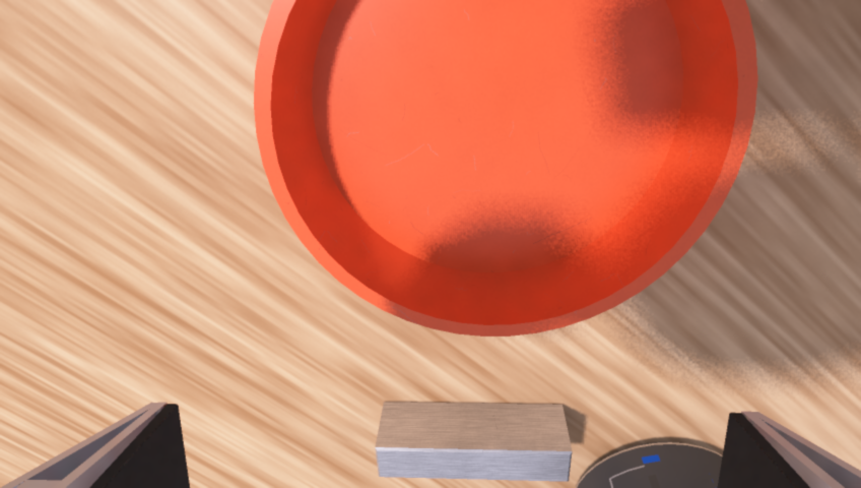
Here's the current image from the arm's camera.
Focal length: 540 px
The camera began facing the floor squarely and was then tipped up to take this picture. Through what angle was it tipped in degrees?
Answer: 28
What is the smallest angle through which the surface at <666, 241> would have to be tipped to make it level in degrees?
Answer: 86
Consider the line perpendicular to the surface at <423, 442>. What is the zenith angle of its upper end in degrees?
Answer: 90
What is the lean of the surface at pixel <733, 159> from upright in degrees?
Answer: 90
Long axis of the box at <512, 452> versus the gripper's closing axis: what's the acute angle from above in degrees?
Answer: 2
